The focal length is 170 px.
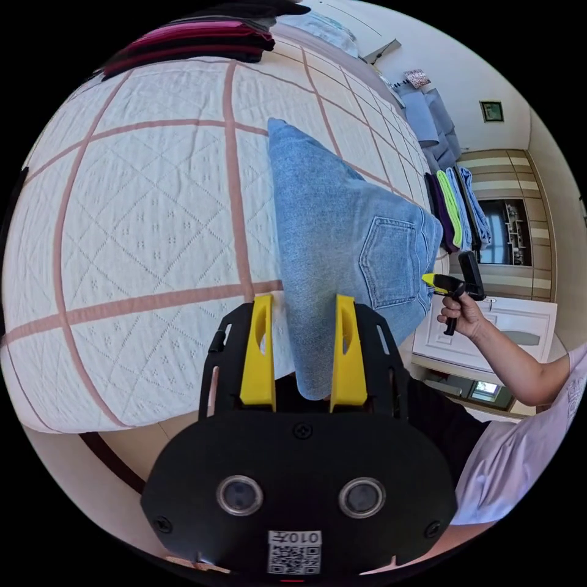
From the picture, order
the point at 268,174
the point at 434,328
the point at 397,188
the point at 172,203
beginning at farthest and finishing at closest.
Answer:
the point at 434,328, the point at 397,188, the point at 268,174, the point at 172,203

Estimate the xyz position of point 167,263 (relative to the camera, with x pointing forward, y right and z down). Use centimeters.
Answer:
(13.4, -12.0, -3.4)

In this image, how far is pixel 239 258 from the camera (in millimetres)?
172

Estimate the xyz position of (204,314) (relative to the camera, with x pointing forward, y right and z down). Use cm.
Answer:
(15.8, -9.1, 1.5)

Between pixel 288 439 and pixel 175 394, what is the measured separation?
0.177 m

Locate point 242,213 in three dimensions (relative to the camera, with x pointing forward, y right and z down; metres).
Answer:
(0.169, -0.058, -0.095)

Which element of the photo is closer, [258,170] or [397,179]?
[258,170]

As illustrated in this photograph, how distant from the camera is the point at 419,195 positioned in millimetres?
538

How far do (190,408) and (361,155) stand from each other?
56.0cm

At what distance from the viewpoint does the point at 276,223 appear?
0.583 feet

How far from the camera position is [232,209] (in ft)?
0.535

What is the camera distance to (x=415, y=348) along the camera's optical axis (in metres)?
2.473

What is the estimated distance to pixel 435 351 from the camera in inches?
84.74

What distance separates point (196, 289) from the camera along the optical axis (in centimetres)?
15.1

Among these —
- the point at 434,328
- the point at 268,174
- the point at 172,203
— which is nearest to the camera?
the point at 172,203

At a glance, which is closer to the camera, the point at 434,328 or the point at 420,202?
the point at 420,202

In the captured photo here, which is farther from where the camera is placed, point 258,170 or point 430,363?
point 430,363

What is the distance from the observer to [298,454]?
4.0 cm

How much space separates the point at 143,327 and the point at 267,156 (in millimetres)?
246

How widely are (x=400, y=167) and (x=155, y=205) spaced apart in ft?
2.370

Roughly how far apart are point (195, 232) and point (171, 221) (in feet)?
0.091

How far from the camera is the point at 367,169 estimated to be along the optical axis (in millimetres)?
306

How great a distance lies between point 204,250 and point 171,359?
0.382ft
